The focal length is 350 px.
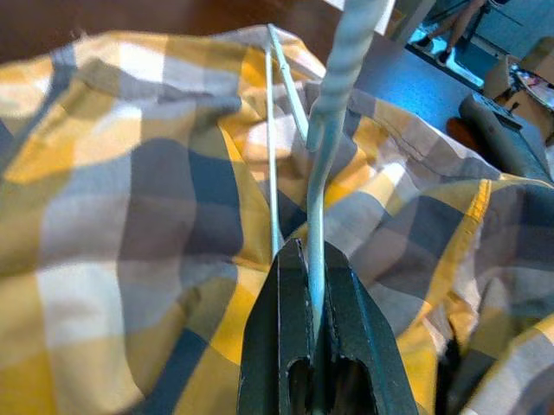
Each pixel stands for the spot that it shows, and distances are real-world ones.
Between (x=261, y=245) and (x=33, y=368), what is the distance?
0.090m

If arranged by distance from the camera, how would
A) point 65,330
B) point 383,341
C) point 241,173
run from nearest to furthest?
point 383,341
point 65,330
point 241,173

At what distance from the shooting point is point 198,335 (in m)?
0.135

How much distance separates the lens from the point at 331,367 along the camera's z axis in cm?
6.6

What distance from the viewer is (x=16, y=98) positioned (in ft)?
0.572

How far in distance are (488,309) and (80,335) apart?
0.182 metres

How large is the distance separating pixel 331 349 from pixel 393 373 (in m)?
0.012

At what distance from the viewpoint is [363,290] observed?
8.0 cm

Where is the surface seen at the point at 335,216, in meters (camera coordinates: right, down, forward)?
(0.029, 0.008, 0.165)

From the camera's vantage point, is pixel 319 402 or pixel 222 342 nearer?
pixel 319 402

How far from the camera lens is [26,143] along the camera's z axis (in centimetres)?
15.3

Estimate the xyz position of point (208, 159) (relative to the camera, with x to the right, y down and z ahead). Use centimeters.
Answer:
(-3.1, -1.9, 16.5)

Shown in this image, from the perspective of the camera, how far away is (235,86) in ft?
0.826

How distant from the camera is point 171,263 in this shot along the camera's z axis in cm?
14.4

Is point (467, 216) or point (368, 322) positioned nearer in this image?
point (368, 322)

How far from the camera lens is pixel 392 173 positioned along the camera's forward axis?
0.186m

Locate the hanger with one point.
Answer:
(322, 156)

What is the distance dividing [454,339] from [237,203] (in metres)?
0.121
